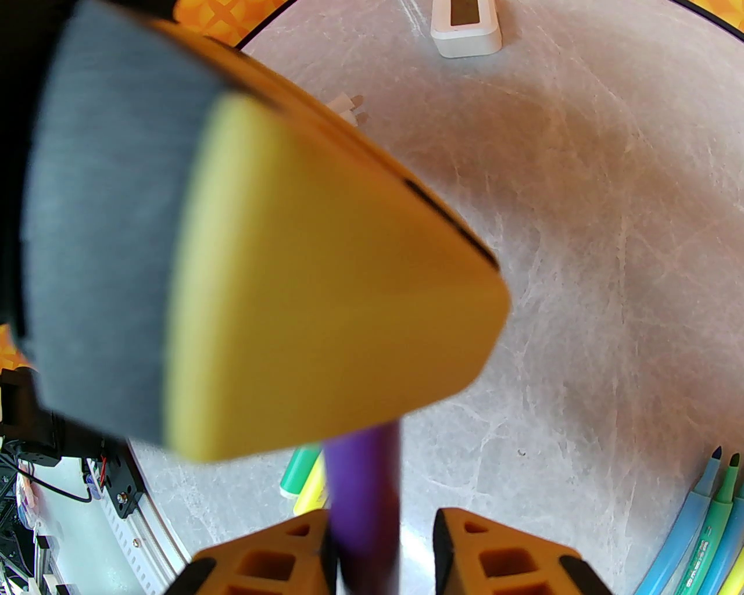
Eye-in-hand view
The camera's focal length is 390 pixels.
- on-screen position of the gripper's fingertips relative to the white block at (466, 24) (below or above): Below.
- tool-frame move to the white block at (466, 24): Right 68 mm / up 184 mm / forward 252 mm.
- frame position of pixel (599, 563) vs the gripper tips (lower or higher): Lower.
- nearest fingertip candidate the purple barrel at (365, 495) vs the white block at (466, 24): The purple barrel.
